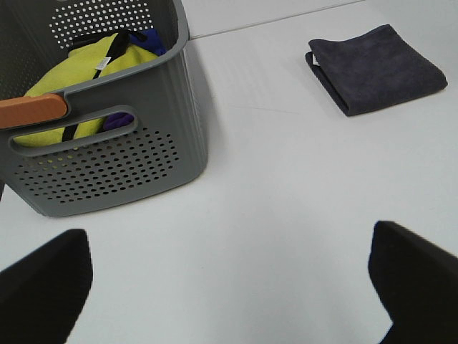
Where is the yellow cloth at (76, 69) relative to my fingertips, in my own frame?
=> 19.1 centimetres left, then 1.3 centimetres up, then 37.5 centimetres forward
